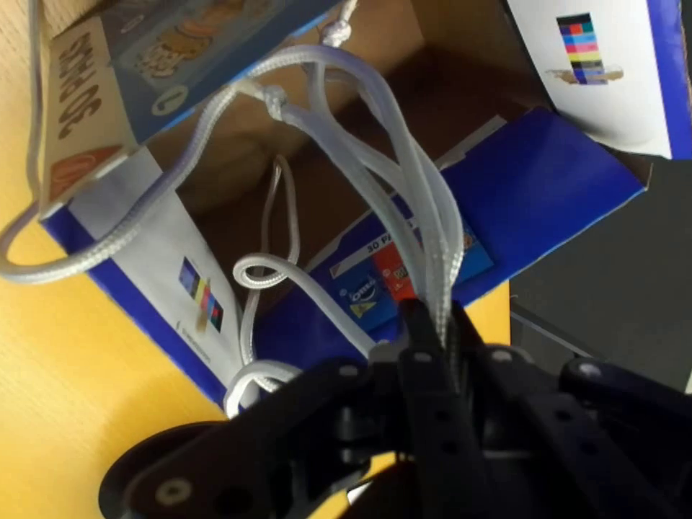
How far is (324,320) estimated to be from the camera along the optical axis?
28.9 cm

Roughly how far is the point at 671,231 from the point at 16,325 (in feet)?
8.77

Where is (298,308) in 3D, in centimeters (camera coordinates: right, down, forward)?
(-2.8, 2.8, 30.5)

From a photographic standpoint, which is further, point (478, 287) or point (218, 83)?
point (478, 287)

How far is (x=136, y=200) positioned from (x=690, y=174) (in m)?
2.61

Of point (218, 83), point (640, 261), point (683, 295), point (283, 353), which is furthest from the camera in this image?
point (683, 295)

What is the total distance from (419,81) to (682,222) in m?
2.48

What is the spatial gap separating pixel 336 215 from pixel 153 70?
159 mm

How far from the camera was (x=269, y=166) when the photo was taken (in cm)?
42.1

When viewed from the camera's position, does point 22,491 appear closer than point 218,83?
No

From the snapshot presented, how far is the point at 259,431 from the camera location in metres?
0.10

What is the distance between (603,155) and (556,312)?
7.681 feet

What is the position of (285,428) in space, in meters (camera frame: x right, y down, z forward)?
(-0.012, 0.032, 0.100)

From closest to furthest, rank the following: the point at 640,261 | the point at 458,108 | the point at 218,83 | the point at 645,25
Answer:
the point at 218,83 < the point at 645,25 < the point at 458,108 < the point at 640,261

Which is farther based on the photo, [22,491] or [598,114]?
[22,491]

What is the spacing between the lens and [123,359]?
48.5cm

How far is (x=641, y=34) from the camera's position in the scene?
0.22 meters

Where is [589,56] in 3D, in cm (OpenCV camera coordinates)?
(11.2, -9.4, 24.8)

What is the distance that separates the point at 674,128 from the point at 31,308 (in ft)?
1.51

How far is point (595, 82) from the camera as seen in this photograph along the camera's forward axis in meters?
0.26

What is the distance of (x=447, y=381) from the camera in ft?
0.38

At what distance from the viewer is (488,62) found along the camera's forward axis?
345mm

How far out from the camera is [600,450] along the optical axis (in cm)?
8.9
